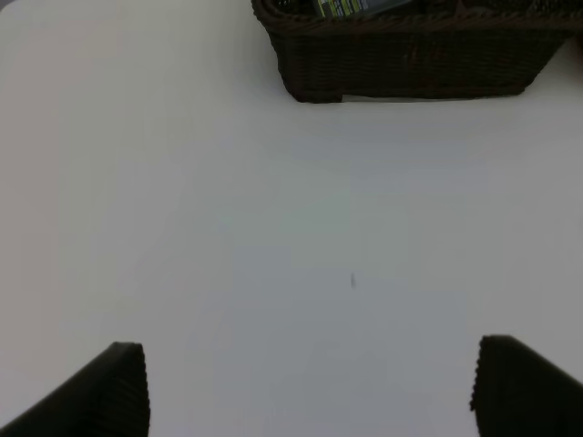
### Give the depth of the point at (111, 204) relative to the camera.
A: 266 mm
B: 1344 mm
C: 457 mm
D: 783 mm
C

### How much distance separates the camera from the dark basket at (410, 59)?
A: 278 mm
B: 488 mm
B

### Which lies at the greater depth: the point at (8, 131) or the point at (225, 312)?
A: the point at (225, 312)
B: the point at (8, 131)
B

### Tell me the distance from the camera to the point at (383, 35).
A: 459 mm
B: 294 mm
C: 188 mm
A

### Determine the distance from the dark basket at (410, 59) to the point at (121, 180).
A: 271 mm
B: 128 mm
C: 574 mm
A

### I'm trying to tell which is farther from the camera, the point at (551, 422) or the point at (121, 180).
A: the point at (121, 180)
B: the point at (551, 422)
A

